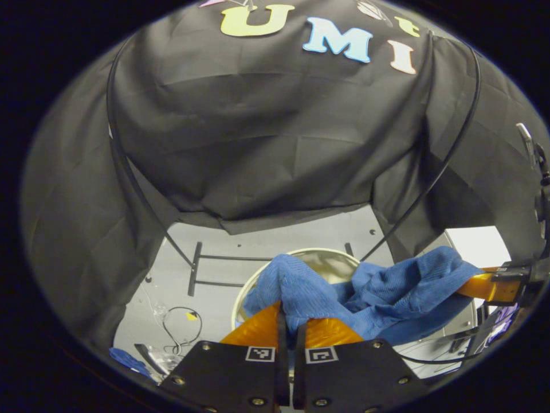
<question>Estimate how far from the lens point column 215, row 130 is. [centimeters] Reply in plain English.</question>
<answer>Roughly 69.1 centimeters from the viewpoint.</answer>
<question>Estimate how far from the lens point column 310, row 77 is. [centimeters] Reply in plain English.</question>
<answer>Roughly 57.5 centimeters from the viewpoint.</answer>
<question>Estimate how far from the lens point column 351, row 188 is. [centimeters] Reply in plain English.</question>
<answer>Roughly 104.2 centimeters from the viewpoint.</answer>
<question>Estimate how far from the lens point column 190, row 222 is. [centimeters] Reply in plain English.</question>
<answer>Roughly 106.2 centimeters from the viewpoint.</answer>
